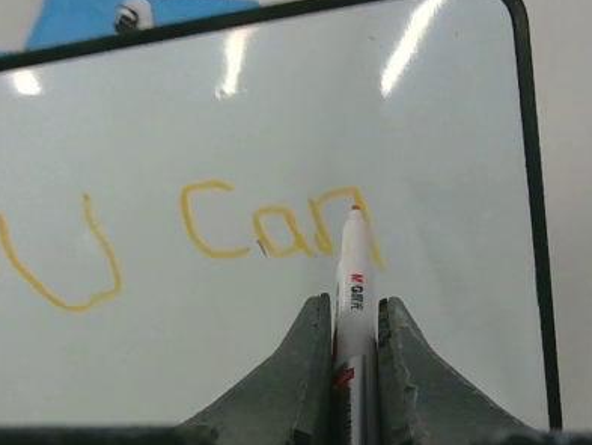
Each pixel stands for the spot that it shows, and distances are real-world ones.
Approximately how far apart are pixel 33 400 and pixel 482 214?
0.204m

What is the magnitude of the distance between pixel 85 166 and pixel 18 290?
0.061m

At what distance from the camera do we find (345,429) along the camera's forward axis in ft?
0.333

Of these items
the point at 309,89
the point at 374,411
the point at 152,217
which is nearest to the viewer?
the point at 374,411

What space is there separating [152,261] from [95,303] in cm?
3.1

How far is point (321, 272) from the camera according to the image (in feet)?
0.862

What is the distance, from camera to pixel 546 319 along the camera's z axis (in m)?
0.260

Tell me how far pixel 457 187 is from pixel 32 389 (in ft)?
0.645

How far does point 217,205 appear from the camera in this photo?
0.255 meters

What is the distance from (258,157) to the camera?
248 millimetres

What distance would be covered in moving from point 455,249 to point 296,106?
0.084m

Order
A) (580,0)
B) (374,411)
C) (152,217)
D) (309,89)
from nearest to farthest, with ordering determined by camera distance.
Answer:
(374,411) → (309,89) → (152,217) → (580,0)

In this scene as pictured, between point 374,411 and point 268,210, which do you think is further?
point 268,210

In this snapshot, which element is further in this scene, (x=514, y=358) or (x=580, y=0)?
(x=580, y=0)

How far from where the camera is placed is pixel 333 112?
0.240m

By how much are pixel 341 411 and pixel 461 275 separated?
16.4cm

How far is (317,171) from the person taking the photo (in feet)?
0.816

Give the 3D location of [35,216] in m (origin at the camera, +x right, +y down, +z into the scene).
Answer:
(-0.098, -0.002, 0.257)

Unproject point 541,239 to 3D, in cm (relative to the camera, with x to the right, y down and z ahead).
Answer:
(9.7, 0.7, 24.9)

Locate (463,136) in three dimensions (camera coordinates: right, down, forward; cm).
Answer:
(6.3, -3.2, 23.9)

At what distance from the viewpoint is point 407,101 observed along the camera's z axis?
0.237m

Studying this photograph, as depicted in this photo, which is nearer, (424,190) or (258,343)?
(424,190)

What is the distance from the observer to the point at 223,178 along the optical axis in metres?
0.252
